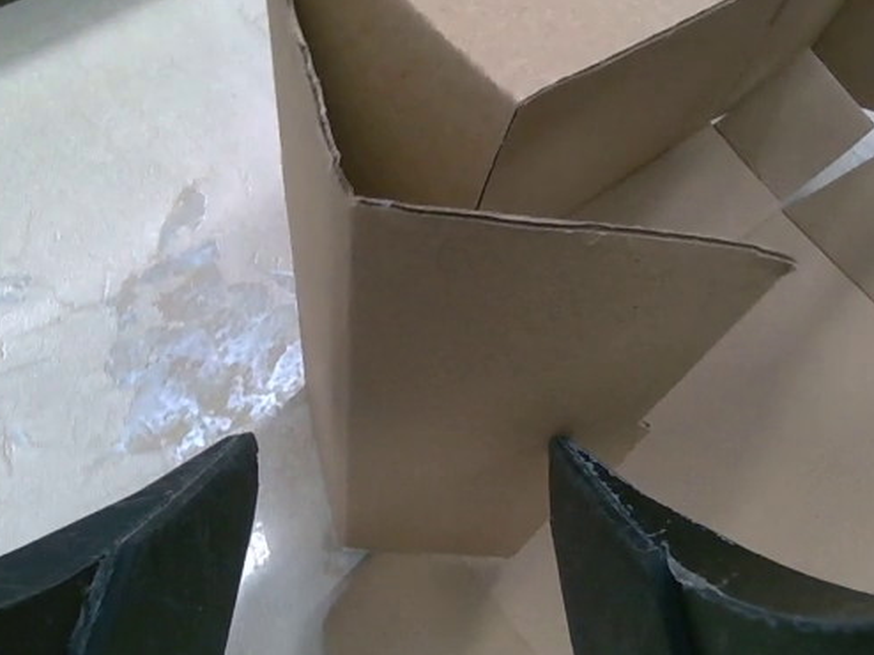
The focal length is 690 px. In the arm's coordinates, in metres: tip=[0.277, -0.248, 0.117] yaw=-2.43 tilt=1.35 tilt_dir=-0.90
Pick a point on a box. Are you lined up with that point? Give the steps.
Box: pixel (473, 85)
Spot straight below the gripper: (401, 454)
Offset right in the image ~ -0.003 m
Offset up in the image ~ 0.022 m
Image right, in the arm's axes = (cos(yaw), sin(yaw)) = (cos(-2.43), sin(-2.43)) = (-0.757, -0.653)
Image up, in the arm's axes = (-sin(yaw), cos(yaw)) = (0.653, -0.757)
Move = offset right * image right + offset up * image up = -0.003 * (-0.757, -0.653) + 0.022 * (0.653, -0.757) = (0.017, -0.015) m
Target = tip + move = (0.277, -0.248) + (0.017, -0.015) = (0.294, -0.263) m
Length of the move = sqrt(0.017**2 + (-0.015)**2) = 0.023 m
Lined up (within 0.02 m)? 0.023 >= 0.02, so no
